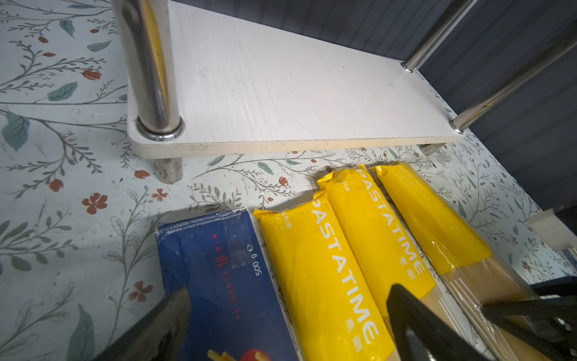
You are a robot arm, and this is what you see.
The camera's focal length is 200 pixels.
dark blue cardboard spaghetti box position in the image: (218, 274)
